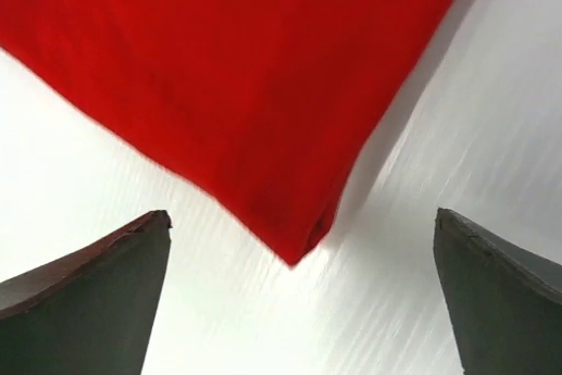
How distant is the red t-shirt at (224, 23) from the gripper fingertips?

0.090 m

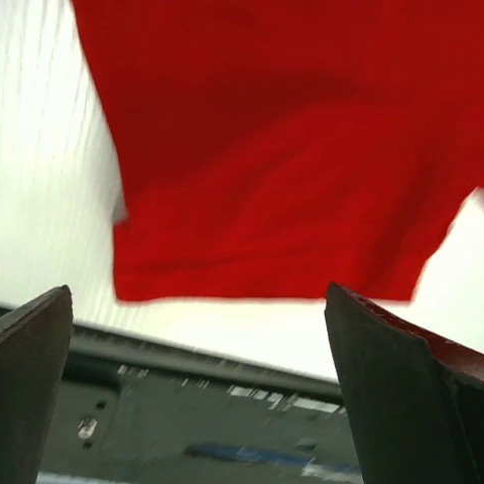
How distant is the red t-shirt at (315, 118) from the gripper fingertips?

0.104 m

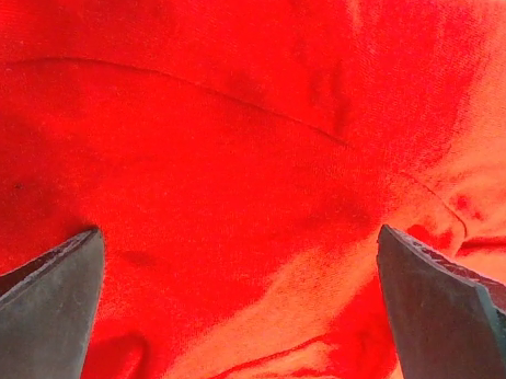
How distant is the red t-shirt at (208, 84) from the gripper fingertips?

0.050 m

